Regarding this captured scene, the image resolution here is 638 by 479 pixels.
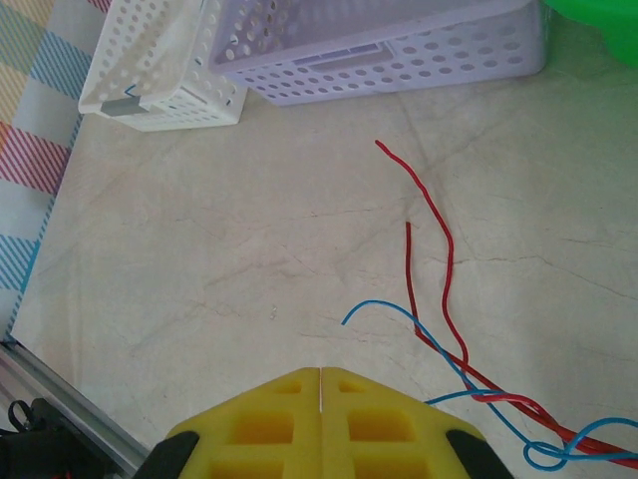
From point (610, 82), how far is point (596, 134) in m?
0.033

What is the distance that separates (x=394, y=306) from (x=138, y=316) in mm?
305

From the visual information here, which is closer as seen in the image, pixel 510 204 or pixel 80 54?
pixel 510 204

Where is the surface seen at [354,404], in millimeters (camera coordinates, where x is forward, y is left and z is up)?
(73, -7, -30)

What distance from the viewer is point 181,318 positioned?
0.398 m

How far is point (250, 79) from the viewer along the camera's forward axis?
0.329 metres

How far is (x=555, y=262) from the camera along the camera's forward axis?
0.228 m

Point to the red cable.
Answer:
(450, 261)

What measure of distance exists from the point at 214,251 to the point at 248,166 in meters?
0.093

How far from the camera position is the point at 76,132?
2.322 feet

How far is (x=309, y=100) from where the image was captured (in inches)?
14.08

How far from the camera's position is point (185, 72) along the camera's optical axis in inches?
13.81

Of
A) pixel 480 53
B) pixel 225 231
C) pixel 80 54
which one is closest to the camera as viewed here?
pixel 480 53

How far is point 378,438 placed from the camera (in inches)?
2.88

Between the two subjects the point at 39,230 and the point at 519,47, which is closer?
the point at 519,47

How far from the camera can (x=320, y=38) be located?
37.8 cm

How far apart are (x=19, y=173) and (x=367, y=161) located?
0.628 m

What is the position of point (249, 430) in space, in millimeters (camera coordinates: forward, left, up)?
(72, 12, -35)
